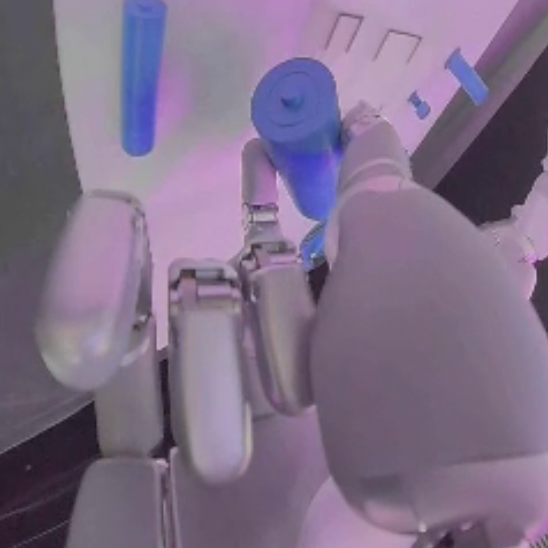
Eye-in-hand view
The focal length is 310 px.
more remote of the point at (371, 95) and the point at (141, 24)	The point at (371, 95).
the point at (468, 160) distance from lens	686 mm.
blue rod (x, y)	(141, 72)
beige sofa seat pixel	Can't see any beige sofa seat.
